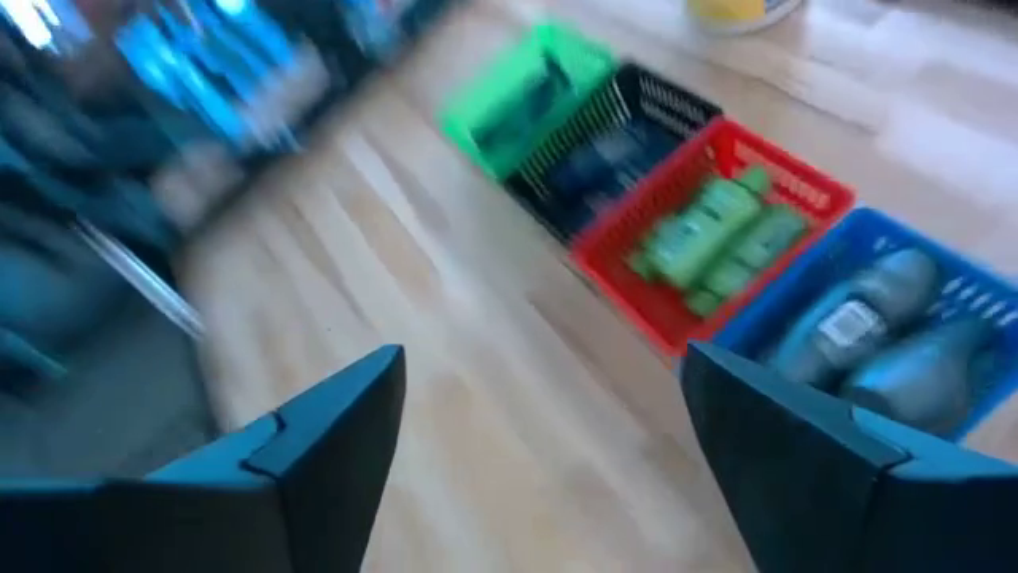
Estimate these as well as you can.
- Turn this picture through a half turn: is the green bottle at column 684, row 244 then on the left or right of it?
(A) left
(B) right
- A
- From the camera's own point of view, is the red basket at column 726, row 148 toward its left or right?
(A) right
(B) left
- A
